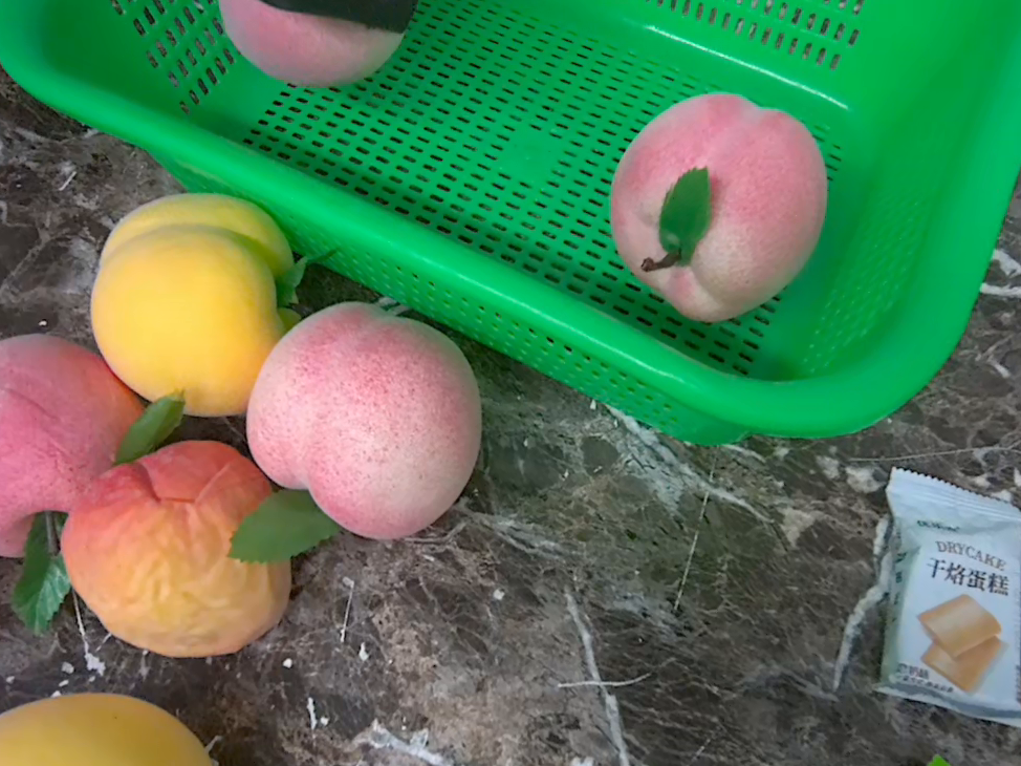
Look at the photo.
In the camera image, which way does the gripper travel when it goes straight from the white snack packet near (957,532) over to the leaf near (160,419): left or right? left
Sweeping your gaze down the frame from its upper edge, which would you notice first, the white snack packet near (957,532) or the peach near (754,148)? the peach
Reading the image line by line, starting at the top like a page of text, which of the white snack packet near (957,532) or the peach comes earlier? the peach
If the leaf were shoved to the right across the picture, would it head toward the edge or the middle? the middle
From the camera's viewpoint, should the peach be moved right or left to close the sideways gap to the white snack packet near (957,532)? right
